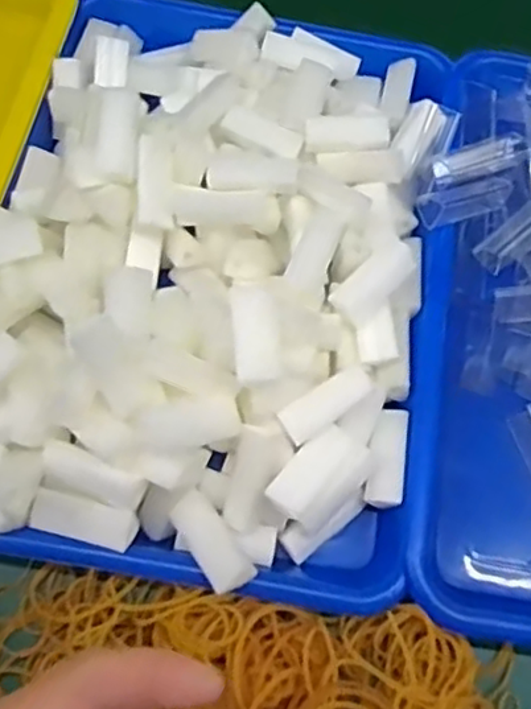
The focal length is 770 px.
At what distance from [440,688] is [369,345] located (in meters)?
0.154

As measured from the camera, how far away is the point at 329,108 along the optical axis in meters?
0.432

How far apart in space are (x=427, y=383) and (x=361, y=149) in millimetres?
133

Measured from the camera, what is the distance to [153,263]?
1.301 feet

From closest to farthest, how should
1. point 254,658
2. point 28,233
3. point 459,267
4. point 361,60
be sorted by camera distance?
point 254,658, point 28,233, point 459,267, point 361,60

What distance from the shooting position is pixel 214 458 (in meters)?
0.372

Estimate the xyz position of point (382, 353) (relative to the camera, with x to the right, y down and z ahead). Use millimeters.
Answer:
(58, -1, 379)

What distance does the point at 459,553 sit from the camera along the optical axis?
402 mm

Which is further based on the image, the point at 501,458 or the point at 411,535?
the point at 501,458

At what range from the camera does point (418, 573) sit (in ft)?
1.150

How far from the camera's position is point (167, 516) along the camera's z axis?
364 millimetres

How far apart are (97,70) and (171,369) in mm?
184

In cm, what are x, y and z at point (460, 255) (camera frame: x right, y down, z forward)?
(10.6, -5.4, 41.5)

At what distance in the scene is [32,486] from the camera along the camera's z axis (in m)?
0.349

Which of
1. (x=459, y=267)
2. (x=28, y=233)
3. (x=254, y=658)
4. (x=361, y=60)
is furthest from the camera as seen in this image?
(x=361, y=60)

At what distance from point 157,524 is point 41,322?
0.116 m

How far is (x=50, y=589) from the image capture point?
0.372m

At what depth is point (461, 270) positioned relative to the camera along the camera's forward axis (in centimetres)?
41.4

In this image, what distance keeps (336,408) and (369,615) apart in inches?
3.71

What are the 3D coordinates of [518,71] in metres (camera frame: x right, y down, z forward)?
(0.156, -0.174, 0.460)

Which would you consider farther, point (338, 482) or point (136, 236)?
point (136, 236)

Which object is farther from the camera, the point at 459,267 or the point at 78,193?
the point at 459,267

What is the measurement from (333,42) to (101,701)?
385 millimetres
